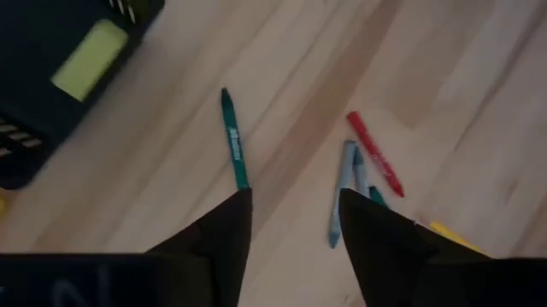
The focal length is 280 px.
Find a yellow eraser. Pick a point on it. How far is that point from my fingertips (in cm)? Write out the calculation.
Where the fingertips would meet: at (300, 204), depth ≈ 11.0 cm
Yellow eraser: at (82, 69), depth ≈ 15.8 cm
Ahead = object depth - fingertip depth = 15.8 - 11.0 = 4.8 cm
Right of the fingertips ≈ -12.1 cm
Down from the fingertips ≈ -6.9 cm
Total distance = sqrt(ahead^2 + right^2 + down^2) = sqrt(4.8^2 + (-12.1)^2 + (-6.9)^2) = 14.7 cm
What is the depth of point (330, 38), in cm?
20.8
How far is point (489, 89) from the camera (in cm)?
25.8
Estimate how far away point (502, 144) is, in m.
0.270
